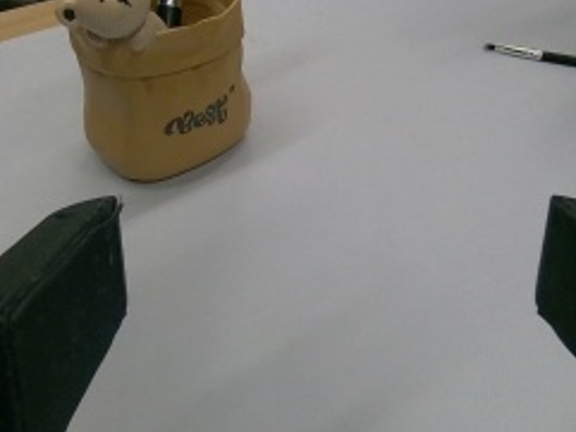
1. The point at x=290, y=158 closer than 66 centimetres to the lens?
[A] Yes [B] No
A
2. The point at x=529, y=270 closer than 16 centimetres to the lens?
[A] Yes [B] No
B
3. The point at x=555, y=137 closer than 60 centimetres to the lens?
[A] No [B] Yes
B
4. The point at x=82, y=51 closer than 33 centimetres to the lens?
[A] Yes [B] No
A
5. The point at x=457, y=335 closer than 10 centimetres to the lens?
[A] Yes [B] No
B
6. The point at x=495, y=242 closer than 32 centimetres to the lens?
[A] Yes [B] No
A
